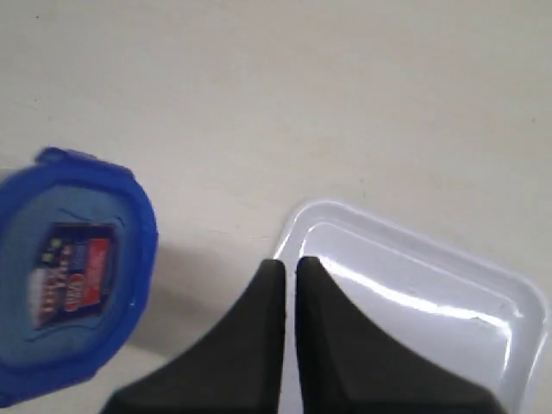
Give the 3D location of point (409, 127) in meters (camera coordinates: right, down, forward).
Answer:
(0.108, -0.051, 0.343)

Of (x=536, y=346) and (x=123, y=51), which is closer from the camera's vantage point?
(x=536, y=346)

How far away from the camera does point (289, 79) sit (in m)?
0.355

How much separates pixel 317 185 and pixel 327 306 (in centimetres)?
25.0

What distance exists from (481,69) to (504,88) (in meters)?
0.024

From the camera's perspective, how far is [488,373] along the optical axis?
0.298m

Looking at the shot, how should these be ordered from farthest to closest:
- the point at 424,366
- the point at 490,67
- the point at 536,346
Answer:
the point at 490,67 > the point at 536,346 > the point at 424,366

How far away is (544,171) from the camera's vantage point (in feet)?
1.089

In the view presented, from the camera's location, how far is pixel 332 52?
0.360m

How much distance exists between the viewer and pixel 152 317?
317 mm

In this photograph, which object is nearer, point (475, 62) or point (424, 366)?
point (424, 366)

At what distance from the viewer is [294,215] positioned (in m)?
0.321

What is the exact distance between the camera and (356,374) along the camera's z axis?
0.061 m

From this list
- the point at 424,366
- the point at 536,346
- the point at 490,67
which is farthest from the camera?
the point at 490,67

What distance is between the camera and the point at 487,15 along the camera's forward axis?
0.365 m

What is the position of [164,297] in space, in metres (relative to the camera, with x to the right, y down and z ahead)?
(-0.083, 0.080, 0.320)

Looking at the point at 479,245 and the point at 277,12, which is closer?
the point at 479,245

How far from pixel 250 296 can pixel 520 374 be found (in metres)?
0.285

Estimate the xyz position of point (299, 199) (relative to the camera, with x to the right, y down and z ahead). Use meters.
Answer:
(0.019, 0.007, 0.332)

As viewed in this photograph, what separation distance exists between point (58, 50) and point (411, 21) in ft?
0.988

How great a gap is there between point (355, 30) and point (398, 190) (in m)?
0.143

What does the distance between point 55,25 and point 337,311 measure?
0.385 metres

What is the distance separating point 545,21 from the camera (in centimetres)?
36.3
